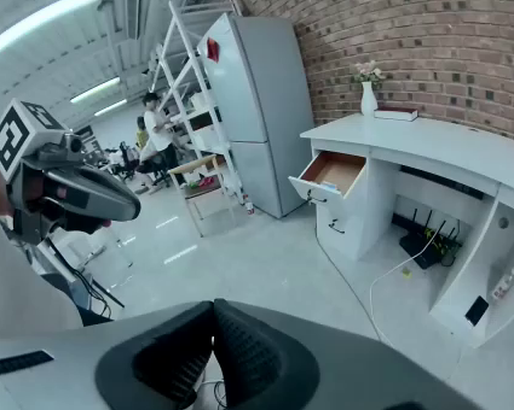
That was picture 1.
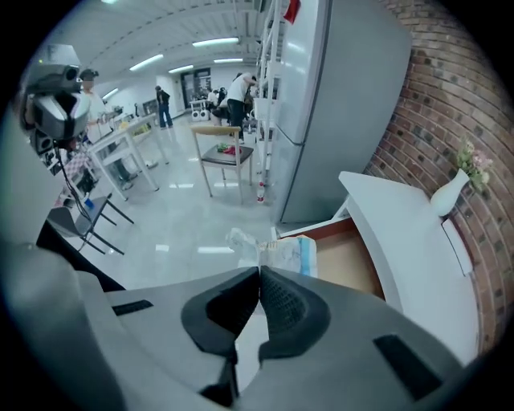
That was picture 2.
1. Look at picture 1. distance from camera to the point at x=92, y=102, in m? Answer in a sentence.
The estimated depth of the point at x=92, y=102 from the camera is 3.67 m.
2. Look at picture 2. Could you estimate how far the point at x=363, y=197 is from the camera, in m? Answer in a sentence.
From where the picture was taken, the point at x=363, y=197 is about 0.24 m away.
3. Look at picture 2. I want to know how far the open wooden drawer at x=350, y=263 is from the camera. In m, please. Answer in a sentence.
From the lens, the open wooden drawer at x=350, y=263 is about 0.36 m away.
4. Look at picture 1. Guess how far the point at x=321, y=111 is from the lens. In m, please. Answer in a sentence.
The point at x=321, y=111 has a depth from the camera of 1.60 m.
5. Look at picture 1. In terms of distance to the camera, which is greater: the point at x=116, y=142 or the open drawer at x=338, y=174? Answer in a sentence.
Of the point at x=116, y=142 and the open drawer at x=338, y=174, the more distant from the viewpoint is the point at x=116, y=142.
